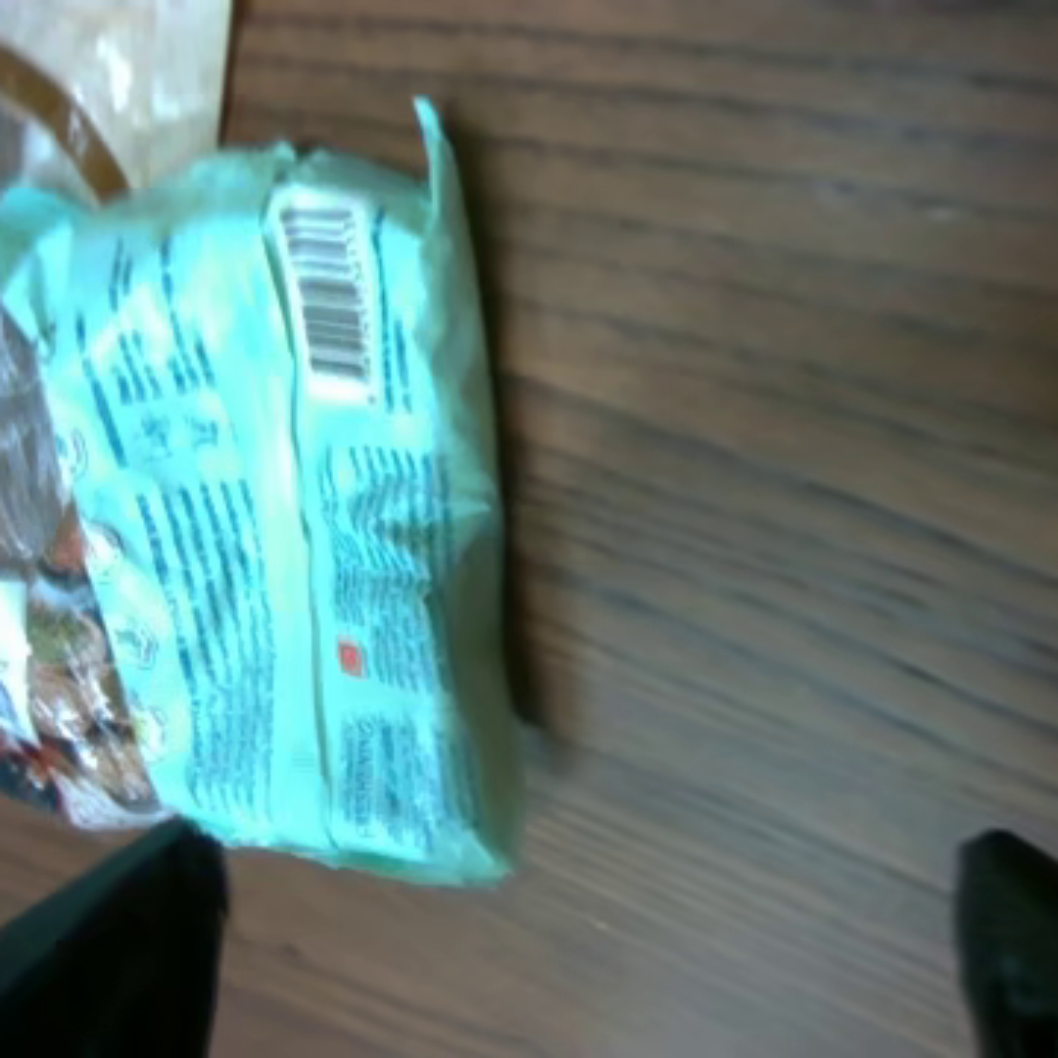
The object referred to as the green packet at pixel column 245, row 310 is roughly 0.117 meters long.
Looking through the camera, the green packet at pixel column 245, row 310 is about 0.135 meters away.
